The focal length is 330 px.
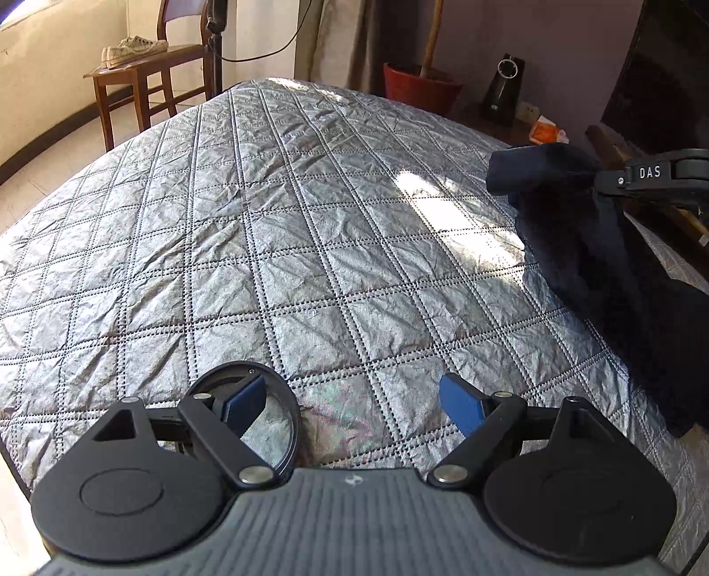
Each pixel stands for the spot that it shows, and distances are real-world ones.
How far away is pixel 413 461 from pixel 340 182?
0.818 feet

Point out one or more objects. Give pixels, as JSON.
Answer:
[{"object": "wooden chair", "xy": [146, 75]}]

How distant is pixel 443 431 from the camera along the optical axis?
170 millimetres

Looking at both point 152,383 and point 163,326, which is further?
point 163,326

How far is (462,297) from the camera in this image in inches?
9.15

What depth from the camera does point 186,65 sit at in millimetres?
1149

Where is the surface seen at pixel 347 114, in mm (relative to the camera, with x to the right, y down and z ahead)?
(-6, -263, 415)

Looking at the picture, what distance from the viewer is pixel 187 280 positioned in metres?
0.21

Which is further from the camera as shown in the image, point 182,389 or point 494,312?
point 494,312

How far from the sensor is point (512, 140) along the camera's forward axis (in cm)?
82.5

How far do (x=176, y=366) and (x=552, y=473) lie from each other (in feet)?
0.62

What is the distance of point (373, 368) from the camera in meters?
0.19

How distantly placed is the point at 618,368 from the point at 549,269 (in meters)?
0.11

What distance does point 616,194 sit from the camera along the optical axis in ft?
0.46

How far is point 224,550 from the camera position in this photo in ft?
0.13

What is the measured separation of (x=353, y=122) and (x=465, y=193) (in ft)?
0.62

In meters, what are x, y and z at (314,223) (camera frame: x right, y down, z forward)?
(-0.031, -0.063, 0.262)

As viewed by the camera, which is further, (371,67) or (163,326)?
(371,67)
